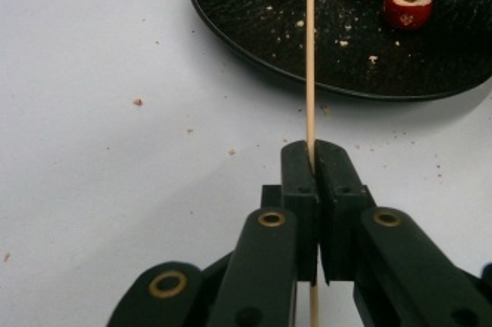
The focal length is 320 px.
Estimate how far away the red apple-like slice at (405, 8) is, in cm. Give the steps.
Actual size ≈ 2.9 cm
Opposite edges: (383, 8), (431, 8)
Size in pixels = 431 - 383 = 48 px
Depth = focal length * actual size / size in pixels = 320 * 2.9 / 48 = 19.3 cm
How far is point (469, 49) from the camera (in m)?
0.194
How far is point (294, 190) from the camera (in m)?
0.077
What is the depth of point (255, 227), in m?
0.068
